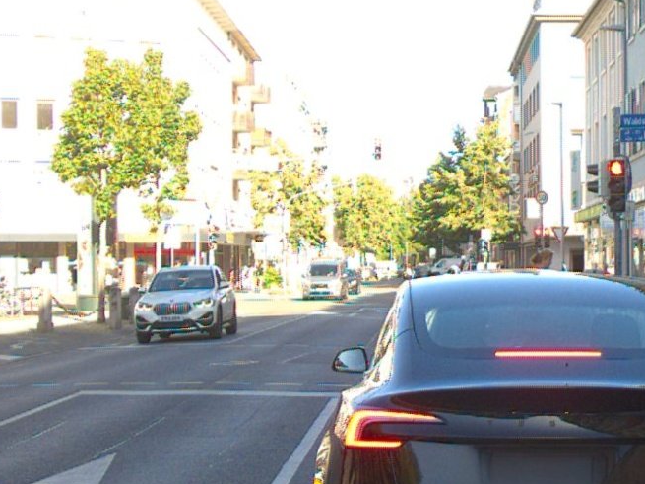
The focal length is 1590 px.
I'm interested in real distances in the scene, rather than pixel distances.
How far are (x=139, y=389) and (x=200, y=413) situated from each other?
373cm

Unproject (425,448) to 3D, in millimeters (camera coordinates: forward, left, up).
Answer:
(5779, -377, -714)

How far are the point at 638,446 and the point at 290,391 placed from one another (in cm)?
1324

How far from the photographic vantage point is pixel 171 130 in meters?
52.5

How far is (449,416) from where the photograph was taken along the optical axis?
5762 mm

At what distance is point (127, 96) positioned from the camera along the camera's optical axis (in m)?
45.6

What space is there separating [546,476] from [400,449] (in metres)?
0.58

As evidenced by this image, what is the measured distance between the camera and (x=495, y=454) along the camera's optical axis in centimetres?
563

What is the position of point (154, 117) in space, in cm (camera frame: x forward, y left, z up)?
(4512, 465, 330)

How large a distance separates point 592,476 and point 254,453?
7.42 m

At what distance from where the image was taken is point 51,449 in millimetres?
13747

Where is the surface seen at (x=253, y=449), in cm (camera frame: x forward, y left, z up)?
(1322, 56, -163)

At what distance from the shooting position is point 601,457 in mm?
5687

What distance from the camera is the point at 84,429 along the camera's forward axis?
15338mm

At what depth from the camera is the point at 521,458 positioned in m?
5.69

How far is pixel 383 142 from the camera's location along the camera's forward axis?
64.9m
